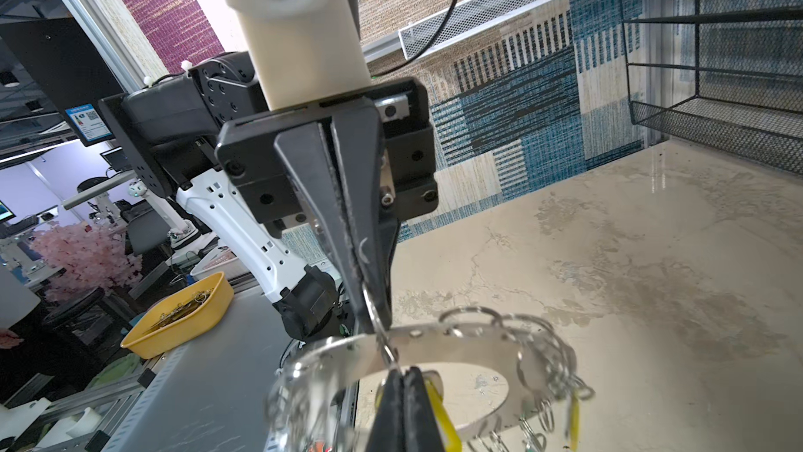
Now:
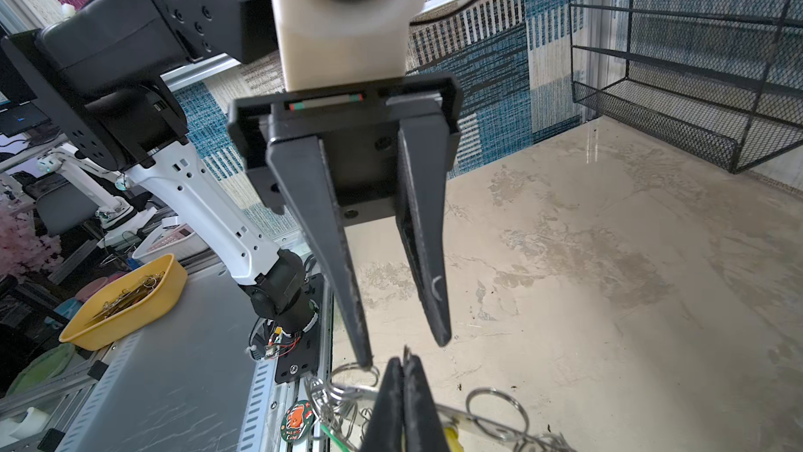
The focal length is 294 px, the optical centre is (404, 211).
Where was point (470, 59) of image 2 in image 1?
[513, 84]
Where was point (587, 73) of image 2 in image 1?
[647, 94]
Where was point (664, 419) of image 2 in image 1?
out of view
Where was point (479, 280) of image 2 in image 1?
[524, 315]
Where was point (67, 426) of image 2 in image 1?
[113, 430]
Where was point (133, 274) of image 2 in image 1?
[188, 290]
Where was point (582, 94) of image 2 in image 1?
[642, 114]
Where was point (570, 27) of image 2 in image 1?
[625, 48]
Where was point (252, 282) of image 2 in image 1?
[278, 297]
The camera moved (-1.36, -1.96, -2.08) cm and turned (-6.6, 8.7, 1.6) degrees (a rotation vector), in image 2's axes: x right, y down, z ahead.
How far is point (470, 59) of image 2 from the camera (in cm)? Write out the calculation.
Same point in image 1: (513, 84)
Lens distortion: small, but non-square pixels can throw off triangulation
Estimated depth ≈ 65.8 cm
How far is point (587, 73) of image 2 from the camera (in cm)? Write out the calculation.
Same point in image 1: (647, 94)
Lens distortion: small, but non-square pixels can throw off triangulation
Estimated depth ≈ 70.5 cm
